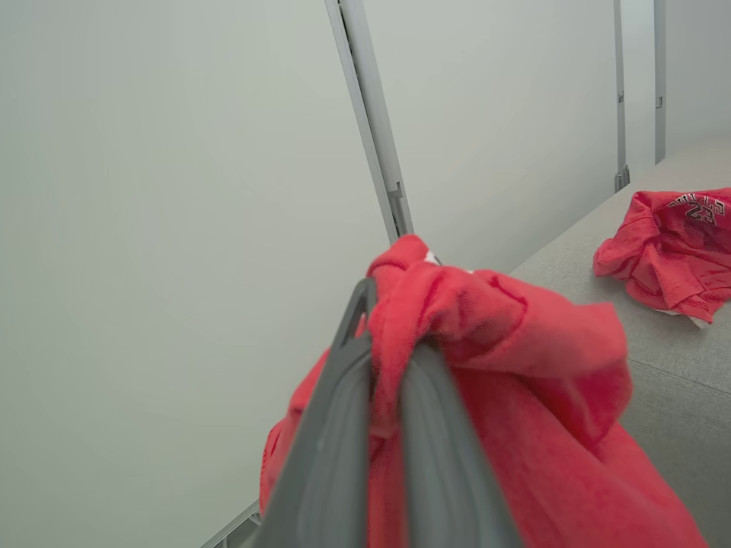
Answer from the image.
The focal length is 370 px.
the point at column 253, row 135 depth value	58.5 cm.
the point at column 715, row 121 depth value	113.0 cm.
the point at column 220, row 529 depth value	66.8 cm.
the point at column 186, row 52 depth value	51.1 cm.
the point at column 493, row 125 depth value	91.4 cm.
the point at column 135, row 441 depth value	56.4 cm.
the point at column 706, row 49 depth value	105.7 cm.
